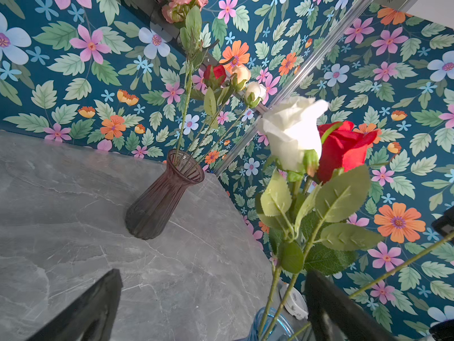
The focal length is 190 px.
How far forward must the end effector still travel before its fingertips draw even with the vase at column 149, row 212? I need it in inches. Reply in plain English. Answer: The axial distance from the jaws to the vase at column 149, row 212 is 11.7 inches.
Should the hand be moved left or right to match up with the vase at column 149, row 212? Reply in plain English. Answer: To grasp the vase at column 149, row 212, the jaws have to slide left.
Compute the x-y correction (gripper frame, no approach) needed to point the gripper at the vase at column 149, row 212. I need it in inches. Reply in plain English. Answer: In the gripper's frame, pointing the fingers straight at the vase at column 149, row 212 calls for a shift of 6.3 inches left and 7.7 inches down.
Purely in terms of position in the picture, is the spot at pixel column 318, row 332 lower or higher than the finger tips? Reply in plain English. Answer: The spot at pixel column 318, row 332 is lower in the picture.
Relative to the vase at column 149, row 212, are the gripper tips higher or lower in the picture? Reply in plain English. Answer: The gripper tips are lower in the picture.
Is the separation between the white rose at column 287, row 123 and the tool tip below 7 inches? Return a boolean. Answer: true
